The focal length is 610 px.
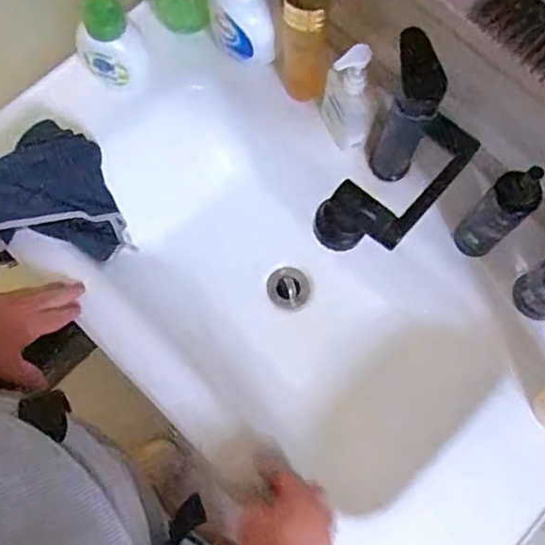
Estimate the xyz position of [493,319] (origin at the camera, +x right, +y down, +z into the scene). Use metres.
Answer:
(0.289, 0.061, 0.802)

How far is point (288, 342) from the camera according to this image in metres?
0.89

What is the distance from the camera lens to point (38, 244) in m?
0.74

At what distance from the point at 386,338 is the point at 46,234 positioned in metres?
0.47

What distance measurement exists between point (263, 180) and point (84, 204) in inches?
9.86

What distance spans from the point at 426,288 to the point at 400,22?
35.8cm

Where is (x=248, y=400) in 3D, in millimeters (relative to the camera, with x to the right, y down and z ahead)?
(-35, 189, 894)

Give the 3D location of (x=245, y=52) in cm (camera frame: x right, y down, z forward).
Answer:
(-3.2, -26.4, 74.3)

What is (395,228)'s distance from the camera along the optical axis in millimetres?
525

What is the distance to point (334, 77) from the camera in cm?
69.2

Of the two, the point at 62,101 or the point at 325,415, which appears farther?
the point at 325,415

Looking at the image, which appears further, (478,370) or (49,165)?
(478,370)

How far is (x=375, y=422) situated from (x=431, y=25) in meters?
0.52

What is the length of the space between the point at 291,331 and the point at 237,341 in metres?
0.08

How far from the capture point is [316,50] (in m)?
0.71

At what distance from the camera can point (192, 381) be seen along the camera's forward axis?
2.925 ft

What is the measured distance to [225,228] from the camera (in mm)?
867

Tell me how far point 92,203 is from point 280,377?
36.5 centimetres

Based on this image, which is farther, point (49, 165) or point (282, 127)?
point (282, 127)

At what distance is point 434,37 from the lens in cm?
60.7

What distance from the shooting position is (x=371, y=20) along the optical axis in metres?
0.64
